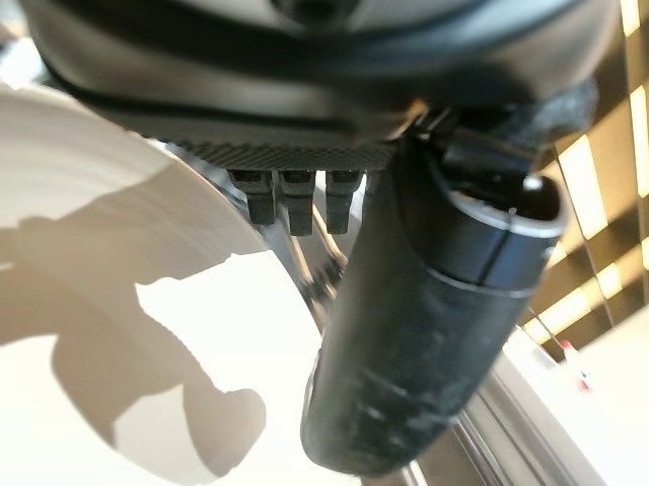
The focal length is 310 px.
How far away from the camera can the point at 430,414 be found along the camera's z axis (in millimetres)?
71

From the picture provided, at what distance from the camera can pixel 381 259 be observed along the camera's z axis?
0.061 m

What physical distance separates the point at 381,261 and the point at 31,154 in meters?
0.148

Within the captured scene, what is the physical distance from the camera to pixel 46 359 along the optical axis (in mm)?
141

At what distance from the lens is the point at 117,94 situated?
0.164 feet

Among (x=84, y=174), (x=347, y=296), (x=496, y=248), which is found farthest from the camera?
(x=84, y=174)

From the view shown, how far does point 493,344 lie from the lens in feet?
0.201

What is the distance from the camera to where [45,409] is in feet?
0.433

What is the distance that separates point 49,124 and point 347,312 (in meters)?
0.140

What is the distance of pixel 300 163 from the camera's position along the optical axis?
3.25 inches

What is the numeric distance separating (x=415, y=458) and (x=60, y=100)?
6.91 inches

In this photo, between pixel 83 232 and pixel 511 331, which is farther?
pixel 83 232

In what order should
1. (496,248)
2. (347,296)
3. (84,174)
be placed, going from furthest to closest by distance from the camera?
(84,174) > (347,296) > (496,248)

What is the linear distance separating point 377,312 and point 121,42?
60mm

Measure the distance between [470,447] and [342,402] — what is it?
208 millimetres

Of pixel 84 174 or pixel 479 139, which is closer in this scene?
pixel 479 139

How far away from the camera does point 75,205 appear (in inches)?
5.40

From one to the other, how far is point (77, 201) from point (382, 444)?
0.514 feet

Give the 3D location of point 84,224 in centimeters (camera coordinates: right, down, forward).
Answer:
(-11.5, -1.4, 14.3)

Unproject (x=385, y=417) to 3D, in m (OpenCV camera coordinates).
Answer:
(0.012, 0.038, 0.073)

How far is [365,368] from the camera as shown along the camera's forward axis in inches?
2.75

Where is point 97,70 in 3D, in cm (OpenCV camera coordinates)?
(-3.6, -2.8, 4.7)
